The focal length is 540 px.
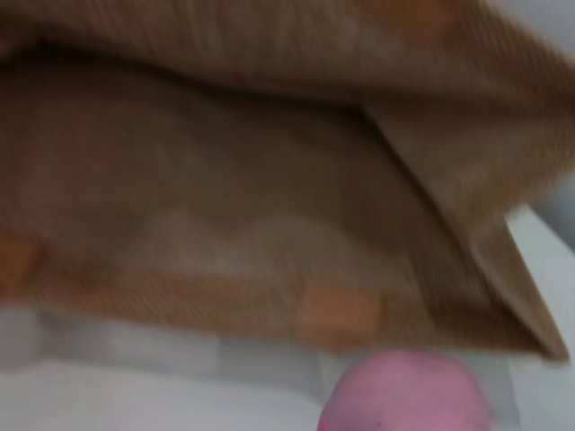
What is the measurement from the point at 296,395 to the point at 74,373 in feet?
0.363

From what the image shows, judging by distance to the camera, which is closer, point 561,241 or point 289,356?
point 289,356

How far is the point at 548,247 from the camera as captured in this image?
0.386 meters

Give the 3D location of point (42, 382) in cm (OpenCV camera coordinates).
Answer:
(-11.8, 7.8, 25.8)

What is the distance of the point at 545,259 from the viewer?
379mm

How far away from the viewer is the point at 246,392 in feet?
0.926

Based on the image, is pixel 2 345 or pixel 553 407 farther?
pixel 553 407

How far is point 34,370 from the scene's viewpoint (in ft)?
0.855

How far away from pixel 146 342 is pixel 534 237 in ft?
0.896

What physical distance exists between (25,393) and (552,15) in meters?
0.378

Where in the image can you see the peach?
(406, 393)

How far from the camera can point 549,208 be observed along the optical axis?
42.2cm

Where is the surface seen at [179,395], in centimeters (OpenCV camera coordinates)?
(-5.7, 8.9, 27.2)

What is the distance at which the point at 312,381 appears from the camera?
0.289 meters

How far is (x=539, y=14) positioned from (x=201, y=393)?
1.049 feet

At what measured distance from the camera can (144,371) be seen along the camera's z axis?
0.896 ft

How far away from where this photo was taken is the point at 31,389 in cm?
25.5
